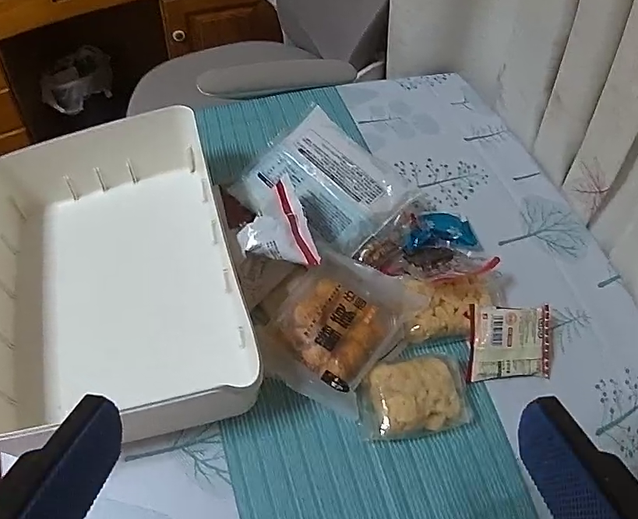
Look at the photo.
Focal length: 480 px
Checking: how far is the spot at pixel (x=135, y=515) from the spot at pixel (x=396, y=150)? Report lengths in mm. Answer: 521 mm
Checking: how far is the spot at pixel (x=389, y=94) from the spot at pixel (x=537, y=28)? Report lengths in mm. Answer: 251 mm
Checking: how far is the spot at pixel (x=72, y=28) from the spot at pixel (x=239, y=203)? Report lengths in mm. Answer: 1431 mm
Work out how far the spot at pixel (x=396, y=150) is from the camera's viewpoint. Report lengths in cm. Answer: 61.7 cm
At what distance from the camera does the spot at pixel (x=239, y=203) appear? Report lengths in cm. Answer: 53.7 cm
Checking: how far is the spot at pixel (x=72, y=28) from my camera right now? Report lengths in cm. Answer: 143.3 cm
